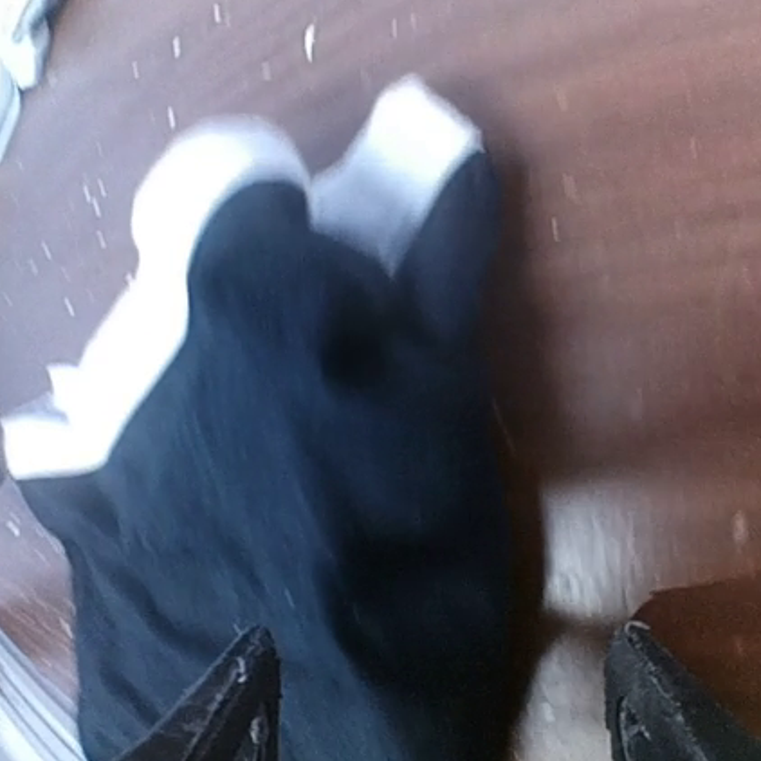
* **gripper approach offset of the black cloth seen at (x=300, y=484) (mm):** 17
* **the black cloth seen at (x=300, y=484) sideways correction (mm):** left: 24
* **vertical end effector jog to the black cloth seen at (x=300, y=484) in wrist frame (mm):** up: 25
